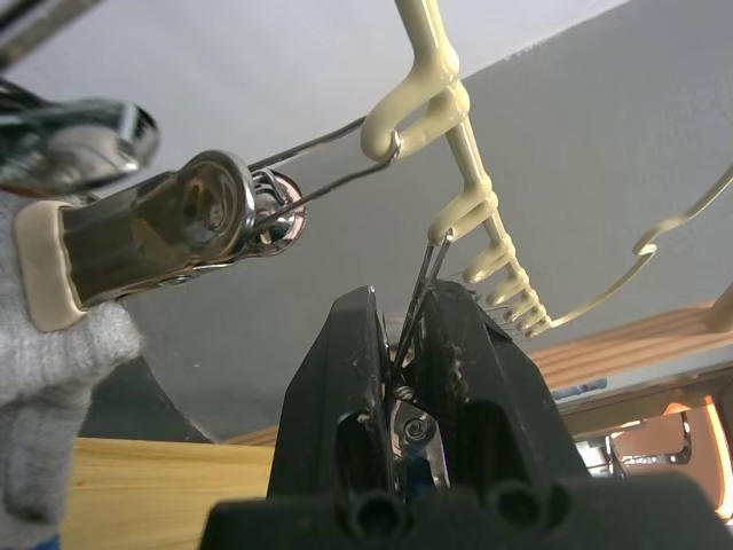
<question>what depth is the clip near column 403, row 377 at
In cm, please. Digits only.</question>
<answer>9.2</answer>
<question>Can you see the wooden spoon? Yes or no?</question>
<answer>No.</answer>
<question>What's the as-the-crow-flies distance from point column 466, row 329 to point column 625, row 338 (cm)? Digits only.</question>
<answer>43.6</answer>
